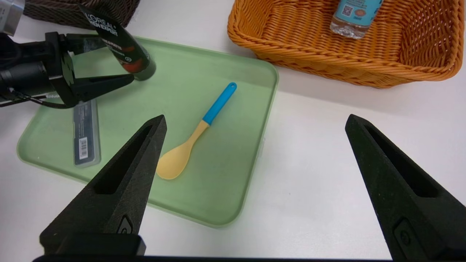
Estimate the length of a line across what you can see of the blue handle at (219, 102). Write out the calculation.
True span: about 7.8 cm
Edge pixels: (206, 122), (234, 82)
Apparent span = sqrt((234 - 206)^2 + (122 - 82)^2) = 49 px
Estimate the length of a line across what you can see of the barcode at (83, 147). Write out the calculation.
True span: about 3.4 cm
Edge pixels: (83, 137), (83, 158)
Apparent span = 158 - 137 = 21 px
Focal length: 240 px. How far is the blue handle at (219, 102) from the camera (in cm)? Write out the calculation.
Distance from the camera = focal length * true span / apparent span = 240 * 7.8 / 49 = 38.2 cm
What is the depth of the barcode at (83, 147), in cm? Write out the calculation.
Distance from the camera = focal length * true span / apparent span = 240 * 3.4 / 21 = 38.9 cm
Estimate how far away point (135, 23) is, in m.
0.47
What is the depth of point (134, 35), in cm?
45.0
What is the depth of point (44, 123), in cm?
40.2
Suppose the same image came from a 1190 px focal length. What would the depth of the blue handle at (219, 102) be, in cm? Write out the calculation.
Distance from the camera = focal length * true span / apparent span = 1190 * 7.8 / 49 = 189.4 cm
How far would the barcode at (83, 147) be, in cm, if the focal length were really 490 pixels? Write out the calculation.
Distance from the camera = focal length * true span / apparent span = 490 * 3.4 / 21 = 79.3 cm
